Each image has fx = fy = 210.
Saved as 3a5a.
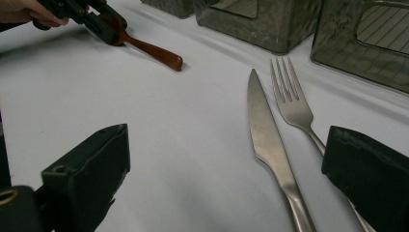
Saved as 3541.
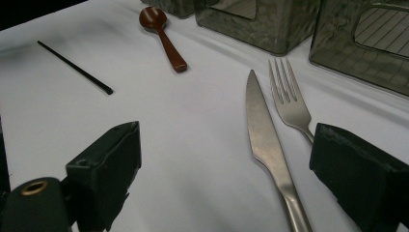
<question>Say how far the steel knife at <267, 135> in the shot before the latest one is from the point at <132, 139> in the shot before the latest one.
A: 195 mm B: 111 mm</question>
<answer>B</answer>
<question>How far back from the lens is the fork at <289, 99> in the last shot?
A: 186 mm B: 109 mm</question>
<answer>A</answer>
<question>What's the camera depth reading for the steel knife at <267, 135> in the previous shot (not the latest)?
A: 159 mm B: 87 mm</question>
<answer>A</answer>
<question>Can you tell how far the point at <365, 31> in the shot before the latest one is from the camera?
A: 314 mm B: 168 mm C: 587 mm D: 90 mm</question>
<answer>B</answer>
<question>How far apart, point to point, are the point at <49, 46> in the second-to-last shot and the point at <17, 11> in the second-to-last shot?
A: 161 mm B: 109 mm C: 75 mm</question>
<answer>C</answer>
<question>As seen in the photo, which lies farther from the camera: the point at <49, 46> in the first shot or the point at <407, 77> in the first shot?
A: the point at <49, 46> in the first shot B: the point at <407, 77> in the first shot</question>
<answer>A</answer>
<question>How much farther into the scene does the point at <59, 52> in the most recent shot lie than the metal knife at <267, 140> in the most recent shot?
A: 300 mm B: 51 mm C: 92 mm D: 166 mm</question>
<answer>D</answer>
